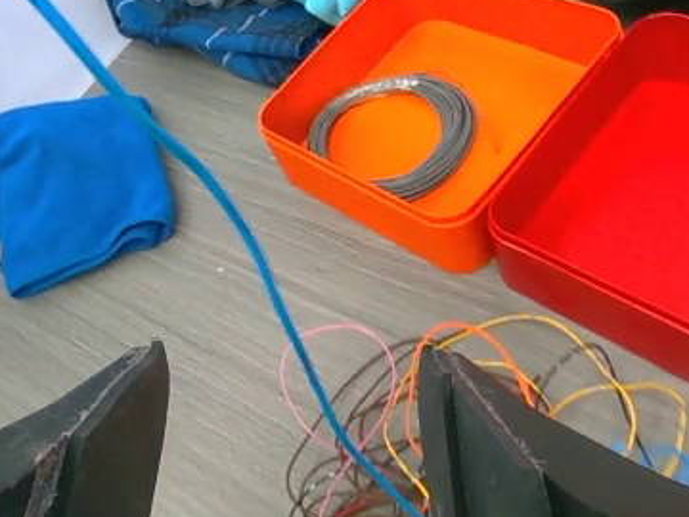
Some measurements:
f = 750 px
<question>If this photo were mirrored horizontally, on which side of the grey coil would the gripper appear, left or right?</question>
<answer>right</answer>
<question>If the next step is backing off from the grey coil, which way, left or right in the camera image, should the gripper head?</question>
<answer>left</answer>
